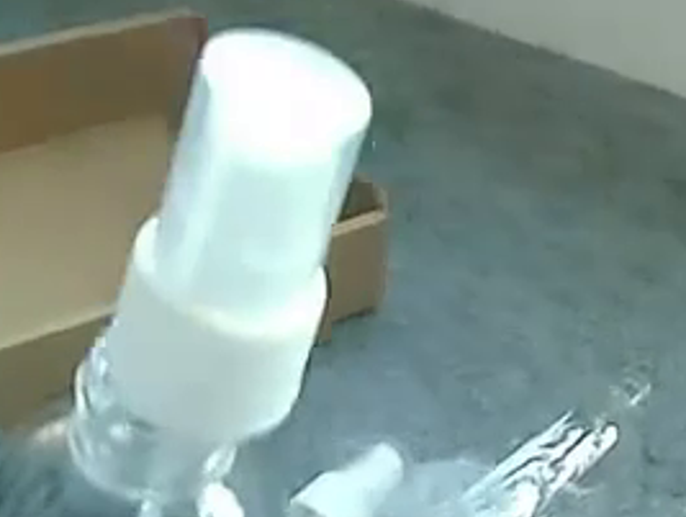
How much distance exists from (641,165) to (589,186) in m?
0.028

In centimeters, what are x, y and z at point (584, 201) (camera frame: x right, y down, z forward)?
(9.7, -2.3, 46.2)

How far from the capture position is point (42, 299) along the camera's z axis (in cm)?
41.4

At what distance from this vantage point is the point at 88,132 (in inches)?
19.04

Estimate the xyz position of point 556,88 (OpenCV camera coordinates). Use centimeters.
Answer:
(9.6, -7.7, 52.2)

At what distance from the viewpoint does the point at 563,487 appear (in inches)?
13.90

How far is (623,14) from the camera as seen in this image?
0.518 m

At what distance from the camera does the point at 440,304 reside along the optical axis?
416 mm

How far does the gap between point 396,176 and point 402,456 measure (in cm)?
14.5

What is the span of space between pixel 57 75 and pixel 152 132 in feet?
0.134

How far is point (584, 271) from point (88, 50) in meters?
0.205

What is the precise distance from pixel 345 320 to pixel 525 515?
10.2 cm

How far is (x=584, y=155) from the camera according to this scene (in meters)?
0.485

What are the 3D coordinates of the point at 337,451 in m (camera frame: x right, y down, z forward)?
(-0.002, 0.061, 0.365)

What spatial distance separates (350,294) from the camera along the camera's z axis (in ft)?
1.311

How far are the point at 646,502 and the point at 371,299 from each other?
0.390 ft

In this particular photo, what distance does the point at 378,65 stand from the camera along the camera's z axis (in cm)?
53.4

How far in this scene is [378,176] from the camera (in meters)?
0.472
